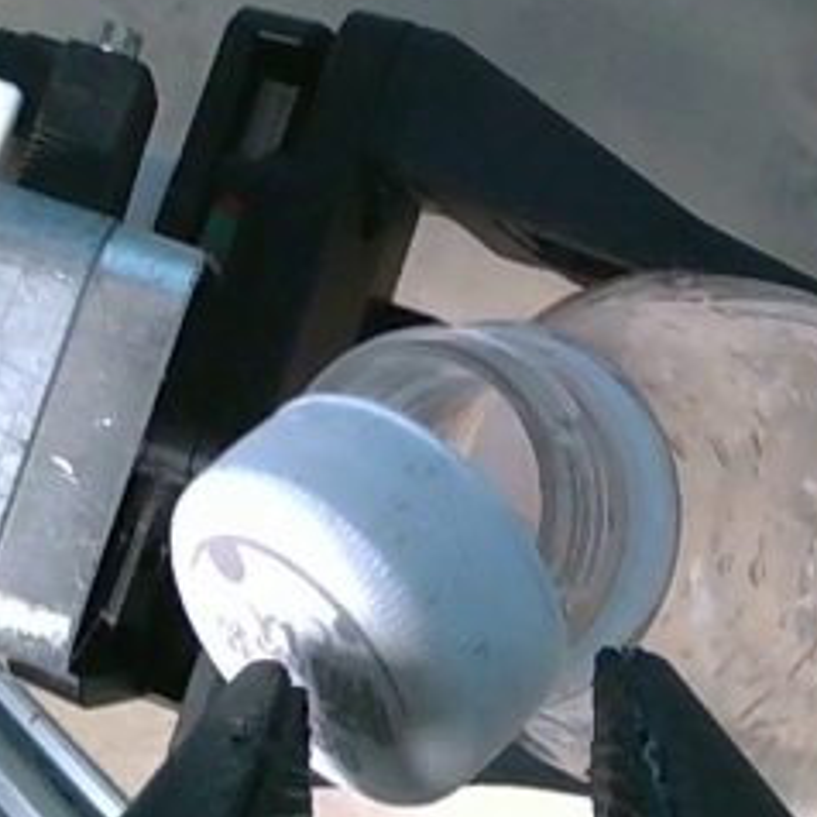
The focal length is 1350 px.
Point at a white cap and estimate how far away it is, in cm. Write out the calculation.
Pixel: (341, 547)
Edges: (234, 452), (509, 735)
Size in pixels = √((509 − 234)² + (735 − 452)²) = 395 px
Real size ≈ 3.0 cm
Depth = focal length × real size ÷ size in pixels = 1350 × 3.0 ÷ 395 = 10.3 cm
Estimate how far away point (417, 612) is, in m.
0.095
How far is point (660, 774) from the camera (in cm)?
7.3
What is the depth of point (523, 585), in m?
0.100
